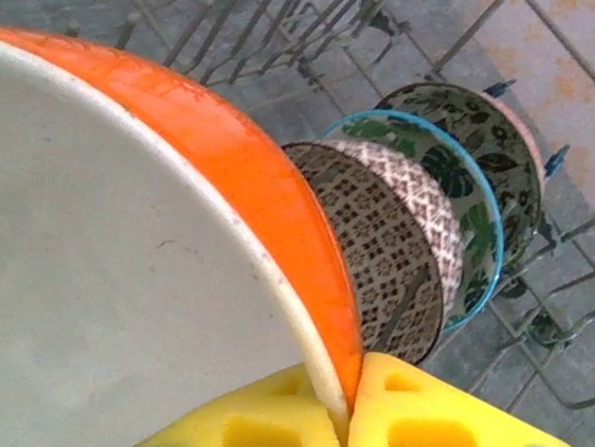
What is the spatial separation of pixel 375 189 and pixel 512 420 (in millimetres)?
159

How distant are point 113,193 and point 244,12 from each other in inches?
13.98

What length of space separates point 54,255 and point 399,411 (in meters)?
0.102

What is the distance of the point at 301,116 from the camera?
1.380 feet

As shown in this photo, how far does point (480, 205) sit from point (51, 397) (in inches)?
7.47

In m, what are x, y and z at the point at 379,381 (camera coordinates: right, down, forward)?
(0.012, 0.023, 0.083)

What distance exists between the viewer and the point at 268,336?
12.6cm

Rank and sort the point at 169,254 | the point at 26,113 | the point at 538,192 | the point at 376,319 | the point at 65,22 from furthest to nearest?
the point at 65,22
the point at 538,192
the point at 376,319
the point at 169,254
the point at 26,113

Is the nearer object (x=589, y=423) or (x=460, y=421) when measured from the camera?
(x=460, y=421)

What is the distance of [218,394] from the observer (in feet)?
0.454

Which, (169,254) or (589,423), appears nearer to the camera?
(169,254)

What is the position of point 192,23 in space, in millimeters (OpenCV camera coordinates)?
(-74, -140, 393)

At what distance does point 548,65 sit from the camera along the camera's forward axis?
1.932ft

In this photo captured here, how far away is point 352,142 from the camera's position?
23.9 cm

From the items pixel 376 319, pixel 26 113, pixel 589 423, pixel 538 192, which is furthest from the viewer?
pixel 589 423

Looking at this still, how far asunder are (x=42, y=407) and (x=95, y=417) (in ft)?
0.042

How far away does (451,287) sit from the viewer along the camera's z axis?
0.224 m

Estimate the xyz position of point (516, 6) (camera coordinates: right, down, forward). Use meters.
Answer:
(0.249, -0.246, 0.601)

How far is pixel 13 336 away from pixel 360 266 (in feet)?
0.418

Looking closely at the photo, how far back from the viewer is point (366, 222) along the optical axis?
228 mm

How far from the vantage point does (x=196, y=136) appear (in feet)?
0.242

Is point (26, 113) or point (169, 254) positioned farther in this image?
point (169, 254)

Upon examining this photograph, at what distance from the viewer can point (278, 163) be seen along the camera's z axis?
0.088 metres
